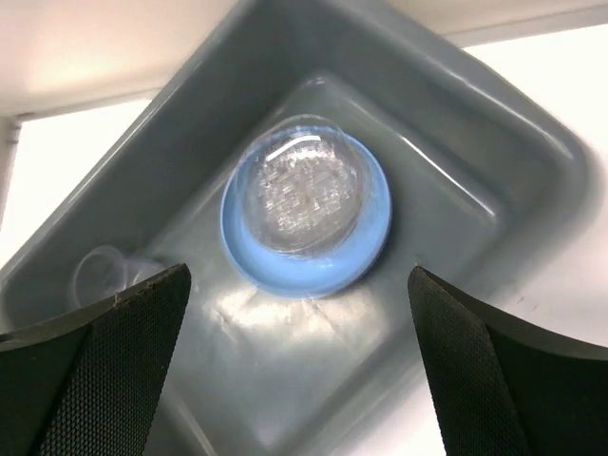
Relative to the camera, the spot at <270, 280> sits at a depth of 16.7 inches.
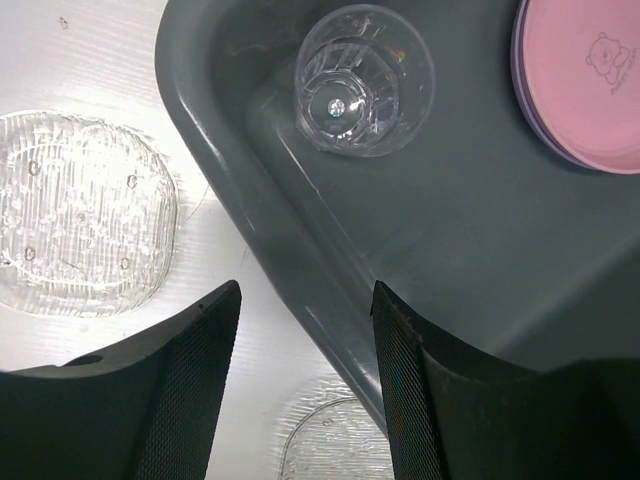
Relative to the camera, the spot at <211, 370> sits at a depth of 4.4 inches.
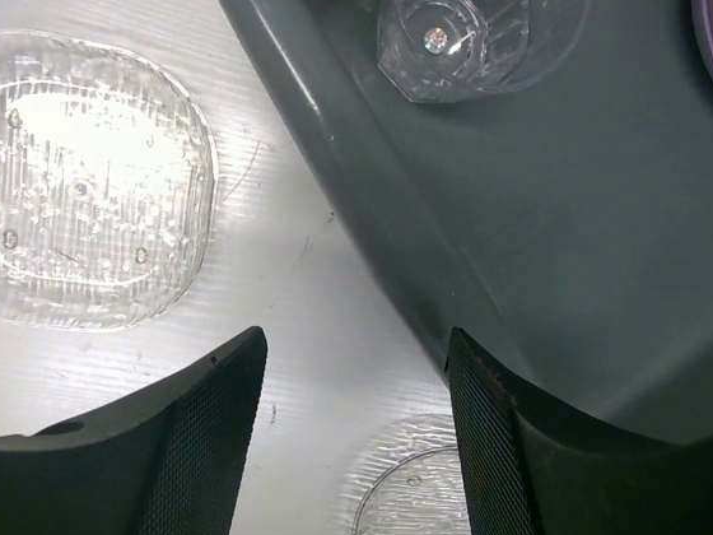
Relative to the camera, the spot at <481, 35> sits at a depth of 10.9 inches.
